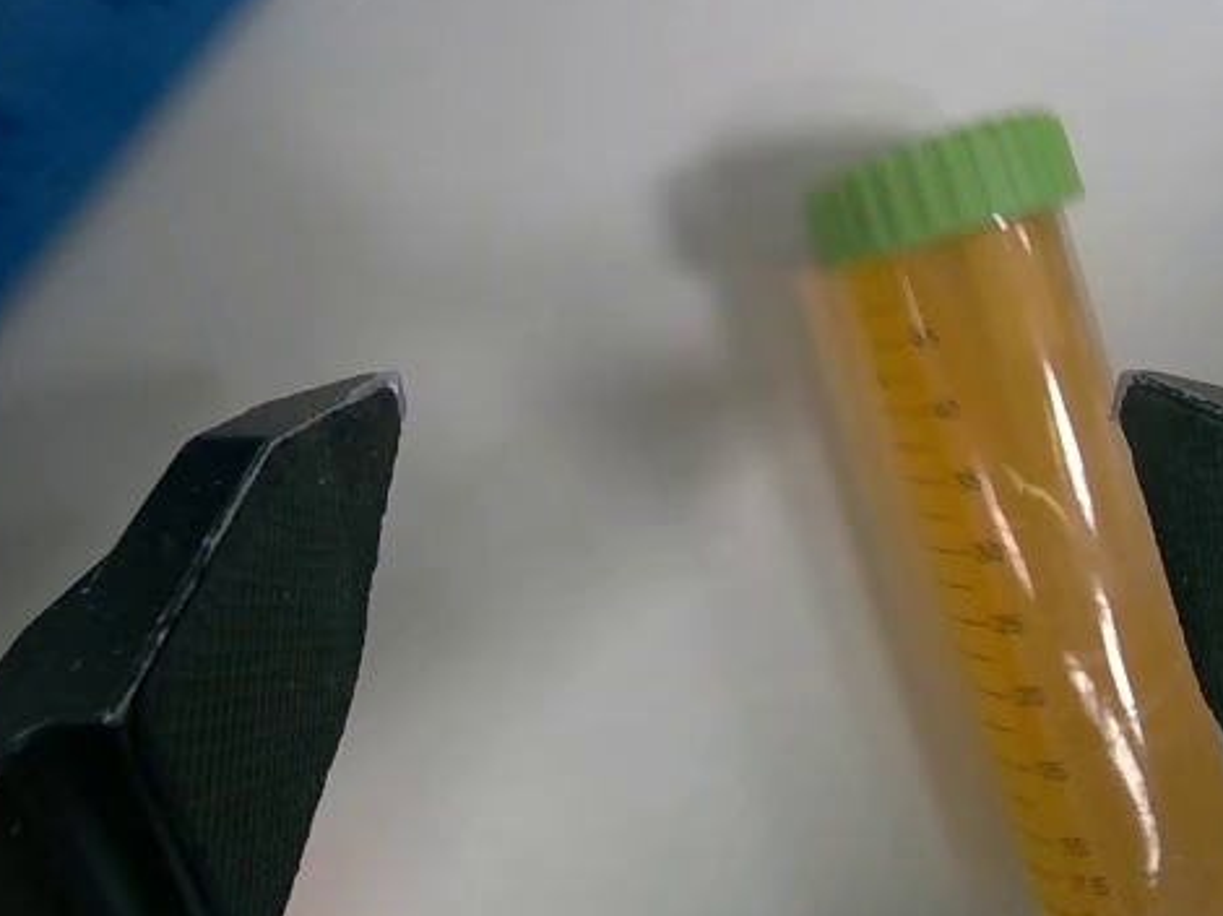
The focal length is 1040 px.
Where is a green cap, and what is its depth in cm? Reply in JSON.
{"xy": [995, 173], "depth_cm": 12.2}
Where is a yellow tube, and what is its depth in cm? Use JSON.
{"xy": [966, 331], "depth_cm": 12.4}
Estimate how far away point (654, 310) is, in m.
0.139
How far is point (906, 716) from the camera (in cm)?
14.1
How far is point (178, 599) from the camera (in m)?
0.062
